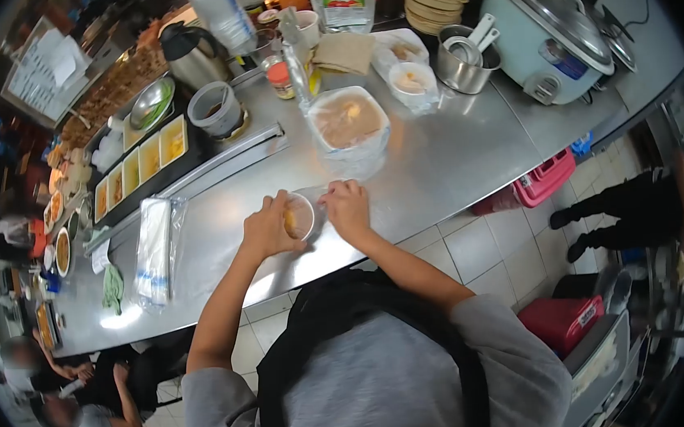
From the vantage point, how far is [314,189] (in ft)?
1.73

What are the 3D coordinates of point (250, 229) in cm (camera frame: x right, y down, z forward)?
(-16.2, 2.9, 42.5)

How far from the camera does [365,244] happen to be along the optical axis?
1.504 feet

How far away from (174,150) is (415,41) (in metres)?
0.73

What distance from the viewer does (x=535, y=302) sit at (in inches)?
50.79

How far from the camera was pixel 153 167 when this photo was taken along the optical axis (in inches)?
22.92

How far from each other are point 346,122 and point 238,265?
362 mm

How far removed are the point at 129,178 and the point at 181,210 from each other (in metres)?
0.21

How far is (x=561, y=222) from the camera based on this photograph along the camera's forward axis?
1.38m

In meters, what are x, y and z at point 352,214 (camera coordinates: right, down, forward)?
(0.019, 0.002, 0.463)

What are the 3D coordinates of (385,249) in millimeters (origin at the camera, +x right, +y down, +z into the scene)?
(78, 64, 444)

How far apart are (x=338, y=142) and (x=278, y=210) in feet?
0.61

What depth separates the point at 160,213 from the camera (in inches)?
21.85

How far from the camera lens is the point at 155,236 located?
0.54 meters

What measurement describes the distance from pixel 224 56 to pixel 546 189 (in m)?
1.30

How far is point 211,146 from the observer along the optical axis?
1.886ft

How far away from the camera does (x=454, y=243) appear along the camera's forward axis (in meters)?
1.30

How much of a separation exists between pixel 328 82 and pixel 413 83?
218 millimetres
